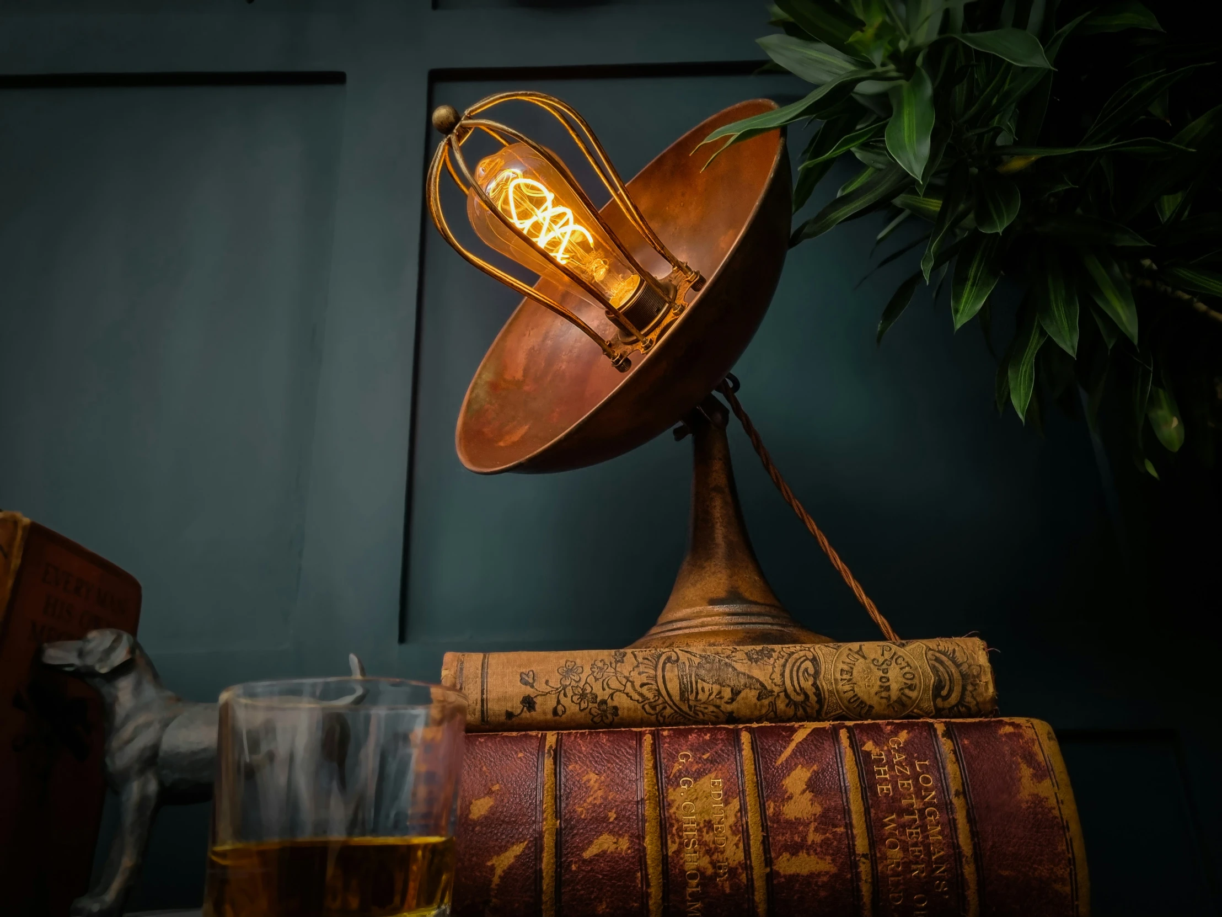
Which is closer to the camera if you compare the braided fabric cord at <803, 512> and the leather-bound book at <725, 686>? The leather-bound book.
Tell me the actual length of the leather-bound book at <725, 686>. 178 millimeters.
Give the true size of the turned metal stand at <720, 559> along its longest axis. 95 millimeters.
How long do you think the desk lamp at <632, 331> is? 231 millimeters.
